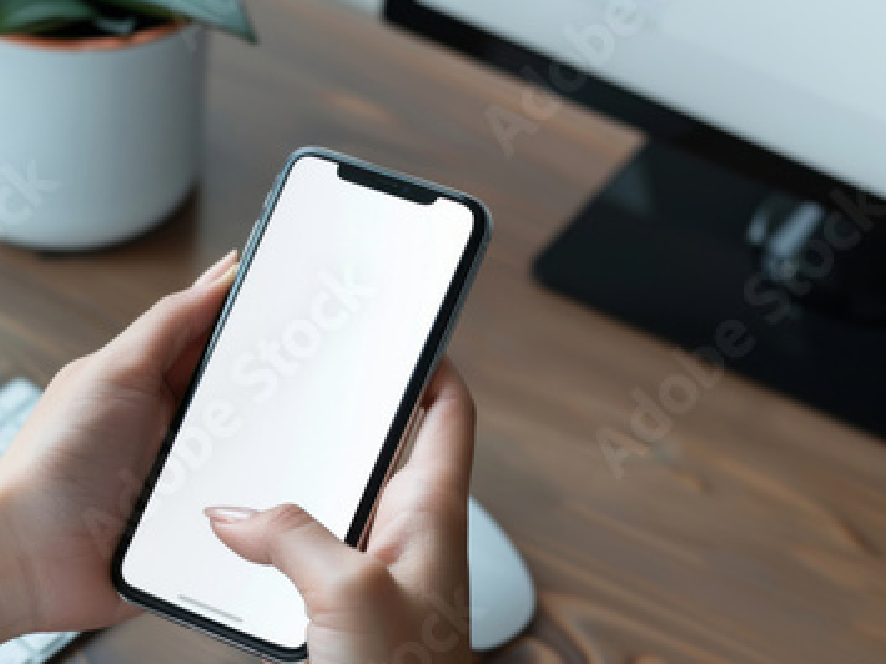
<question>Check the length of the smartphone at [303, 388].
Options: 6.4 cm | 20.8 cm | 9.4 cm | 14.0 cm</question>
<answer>14.0 cm</answer>
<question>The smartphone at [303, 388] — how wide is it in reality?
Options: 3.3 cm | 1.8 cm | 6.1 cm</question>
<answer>6.1 cm</answer>
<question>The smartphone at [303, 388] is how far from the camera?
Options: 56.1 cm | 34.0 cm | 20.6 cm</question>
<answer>56.1 cm</answer>
